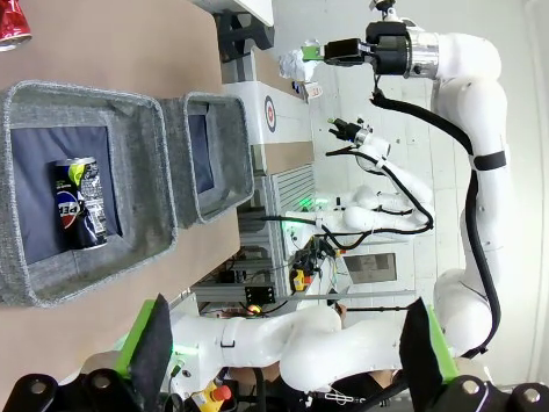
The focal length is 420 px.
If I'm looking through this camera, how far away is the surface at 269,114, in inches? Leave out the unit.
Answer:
79.0
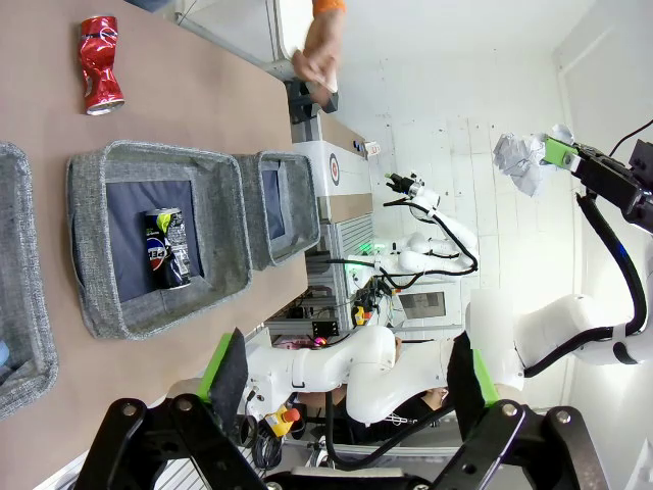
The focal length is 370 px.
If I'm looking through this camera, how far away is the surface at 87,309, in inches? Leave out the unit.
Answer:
14.3
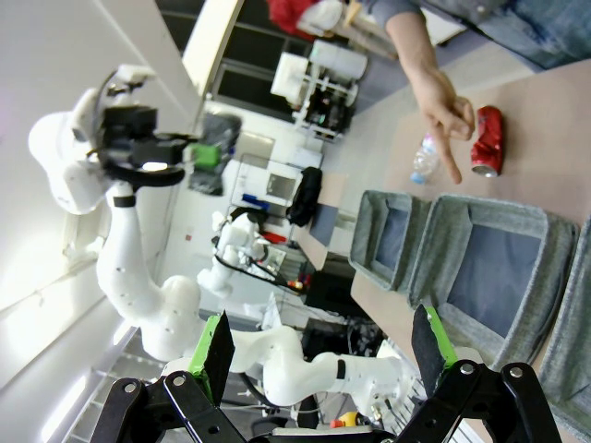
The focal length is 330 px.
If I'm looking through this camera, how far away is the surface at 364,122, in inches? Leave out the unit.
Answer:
155.2
